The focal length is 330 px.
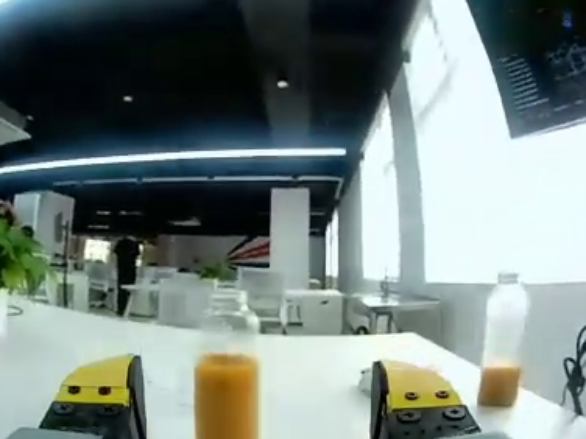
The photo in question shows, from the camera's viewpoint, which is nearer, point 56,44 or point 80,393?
point 80,393

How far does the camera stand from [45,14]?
177.9cm

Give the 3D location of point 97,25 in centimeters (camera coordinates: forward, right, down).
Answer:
(209.6, -164.6, -165.6)

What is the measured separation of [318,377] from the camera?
0.63m

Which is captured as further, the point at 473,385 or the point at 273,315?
the point at 273,315

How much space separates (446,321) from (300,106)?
2.82m

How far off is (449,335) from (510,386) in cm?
141.9

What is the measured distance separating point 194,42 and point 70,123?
85.79 inches

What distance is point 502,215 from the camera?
1247mm

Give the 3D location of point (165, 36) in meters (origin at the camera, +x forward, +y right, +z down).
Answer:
(2.414, -1.089, -1.602)

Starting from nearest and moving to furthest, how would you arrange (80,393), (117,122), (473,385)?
(80,393) < (473,385) < (117,122)

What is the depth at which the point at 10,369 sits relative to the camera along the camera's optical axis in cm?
39.0

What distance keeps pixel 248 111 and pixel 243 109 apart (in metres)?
0.06

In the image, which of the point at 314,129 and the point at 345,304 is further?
the point at 314,129

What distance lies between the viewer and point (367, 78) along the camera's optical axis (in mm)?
3194

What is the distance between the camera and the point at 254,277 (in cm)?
325.1

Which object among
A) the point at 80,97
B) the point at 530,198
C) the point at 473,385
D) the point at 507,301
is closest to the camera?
the point at 507,301

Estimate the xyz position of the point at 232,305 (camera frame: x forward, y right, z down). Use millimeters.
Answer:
(302, -56, 82)

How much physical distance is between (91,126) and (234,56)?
2.23m

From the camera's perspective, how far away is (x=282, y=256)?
4789mm

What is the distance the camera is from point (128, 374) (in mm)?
86

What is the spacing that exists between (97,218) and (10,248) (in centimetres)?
498.1

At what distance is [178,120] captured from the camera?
12.227 feet
